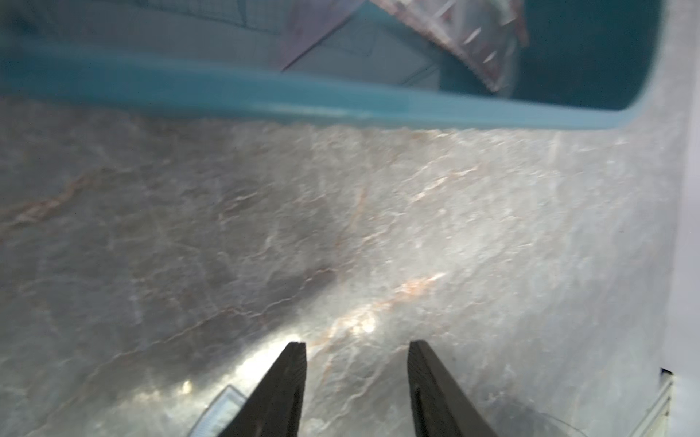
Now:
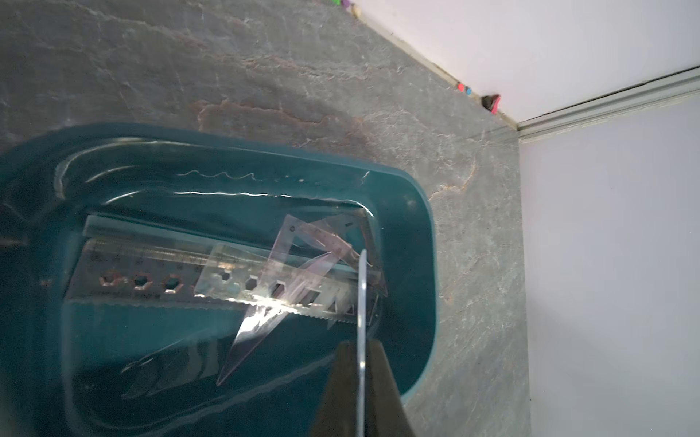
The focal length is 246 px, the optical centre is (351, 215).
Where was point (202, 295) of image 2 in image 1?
out of view
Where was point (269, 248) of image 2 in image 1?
out of view
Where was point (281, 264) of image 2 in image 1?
out of view
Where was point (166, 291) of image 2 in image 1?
out of view
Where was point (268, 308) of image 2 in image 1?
out of view
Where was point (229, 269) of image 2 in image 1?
out of view
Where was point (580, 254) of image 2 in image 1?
out of view
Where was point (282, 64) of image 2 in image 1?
out of view
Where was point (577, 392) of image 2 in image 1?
out of view
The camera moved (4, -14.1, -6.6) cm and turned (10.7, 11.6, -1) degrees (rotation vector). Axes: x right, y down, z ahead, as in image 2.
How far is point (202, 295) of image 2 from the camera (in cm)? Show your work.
Match in image 1: out of view, so can't triangulate
Depth ≈ 15.9 cm
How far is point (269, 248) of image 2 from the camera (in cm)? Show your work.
Match in image 1: out of view, so can't triangulate
Depth ≈ 18.5 cm
